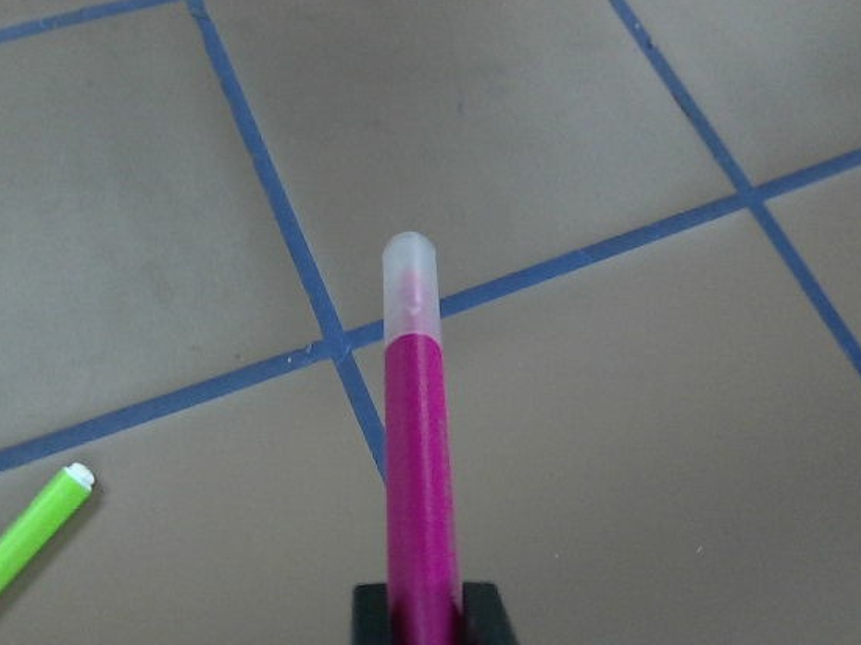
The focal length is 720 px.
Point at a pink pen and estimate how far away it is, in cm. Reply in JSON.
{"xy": [425, 603], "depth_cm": 14.7}
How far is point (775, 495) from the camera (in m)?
0.331
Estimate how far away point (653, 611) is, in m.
0.309
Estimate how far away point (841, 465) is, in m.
0.338
